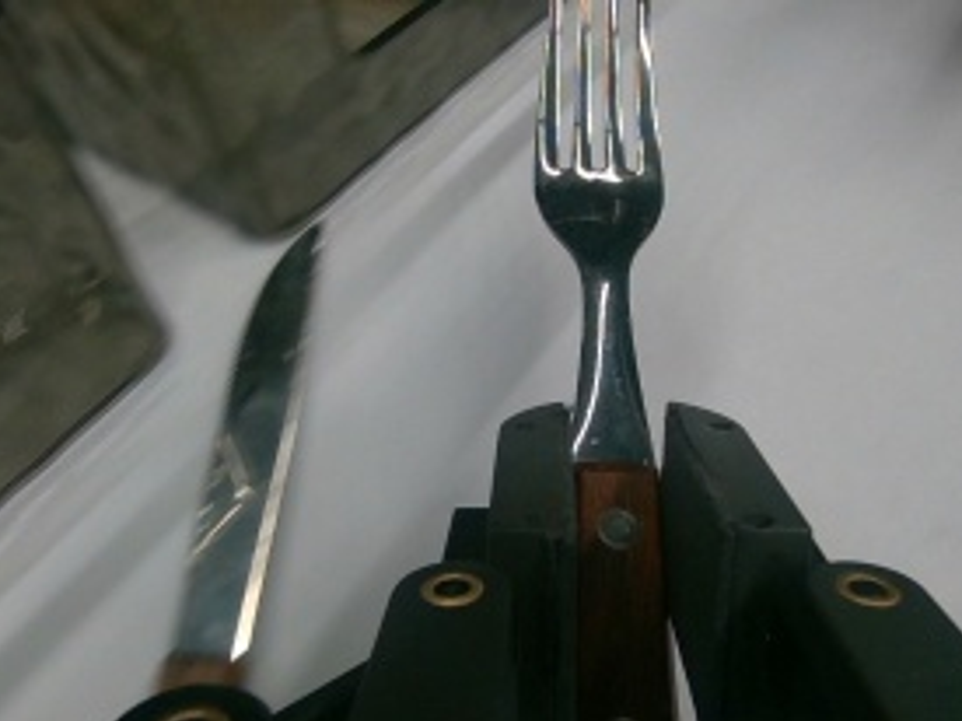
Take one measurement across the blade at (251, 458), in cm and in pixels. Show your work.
Physical span ≈ 1.6 cm
Edge pixels: (216, 451), (288, 467)
Span in pixels = sqrt((288 - 216)^2 + (467 - 451)^2) = 74 px
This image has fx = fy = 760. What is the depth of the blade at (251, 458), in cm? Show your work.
Distance = focal length * physical span / span in pixels = 760 * 1.6 / 74 = 16.4 cm
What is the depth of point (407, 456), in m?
0.16
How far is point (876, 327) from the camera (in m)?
0.19
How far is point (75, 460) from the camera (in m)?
0.16
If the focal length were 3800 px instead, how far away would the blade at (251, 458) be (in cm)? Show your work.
Distance = focal length * physical span / span in pixels = 3800 * 1.6 / 74 = 82.2 cm
